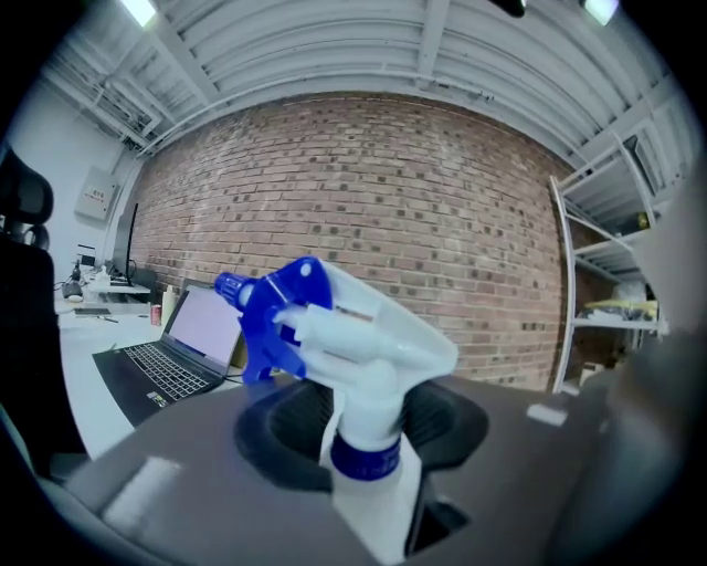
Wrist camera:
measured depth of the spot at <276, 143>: 0.778 m
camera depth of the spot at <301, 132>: 0.778 m
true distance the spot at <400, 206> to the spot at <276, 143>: 0.846 m
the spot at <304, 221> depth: 0.718 m
